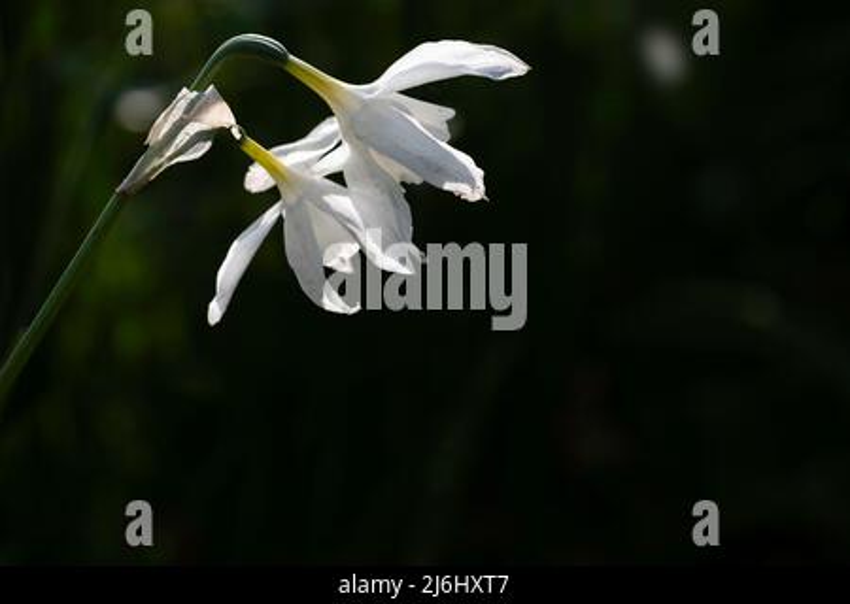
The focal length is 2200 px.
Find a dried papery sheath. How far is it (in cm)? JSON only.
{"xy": [180, 134], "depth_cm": 50.7}
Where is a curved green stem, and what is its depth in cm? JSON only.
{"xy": [240, 50], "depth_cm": 51.6}
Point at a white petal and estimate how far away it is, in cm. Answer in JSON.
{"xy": [448, 65], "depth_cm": 53.4}
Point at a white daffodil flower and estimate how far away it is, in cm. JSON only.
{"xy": [407, 119], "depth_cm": 53.3}
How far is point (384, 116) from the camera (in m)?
0.534
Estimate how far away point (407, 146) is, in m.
0.525
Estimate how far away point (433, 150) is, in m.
0.522
